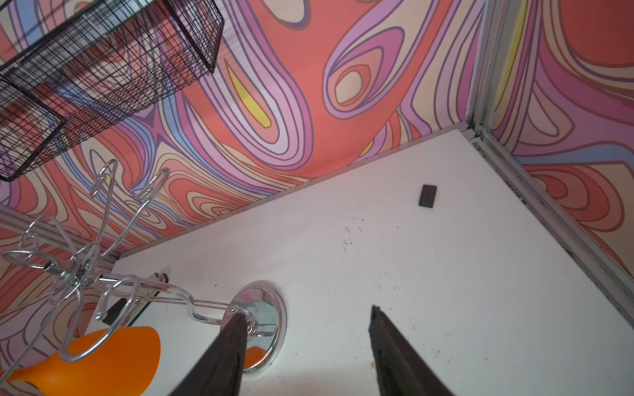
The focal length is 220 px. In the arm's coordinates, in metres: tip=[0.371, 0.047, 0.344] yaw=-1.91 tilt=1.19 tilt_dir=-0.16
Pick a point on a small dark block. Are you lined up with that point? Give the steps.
Small dark block: at (428, 194)
Spot straight below the gripper: (388, 371)
Gap right in the picture: about 0.143 m
Gap up in the picture: about 0.266 m
Picture right, in the arm's axes = (cos(yaw), sin(yaw)) = (cos(-1.91), sin(-1.91)) = (-0.333, -0.943)
Picture up, in the arm's axes = (-sin(yaw), cos(yaw)) = (0.943, -0.333)
Move = gap right * picture right + gap up * picture up = 0.143 * (-0.333, -0.943) + 0.266 * (0.943, -0.333) = (0.203, -0.223) m
Goal = tip + move = (0.371, 0.047) + (0.203, -0.223) = (0.574, -0.176) m
Length of the move = sqrt(0.203^2 + (-0.223)^2) = 0.302 m
Lined up (within 0.02 m)? 0.302 >= 0.02, so no
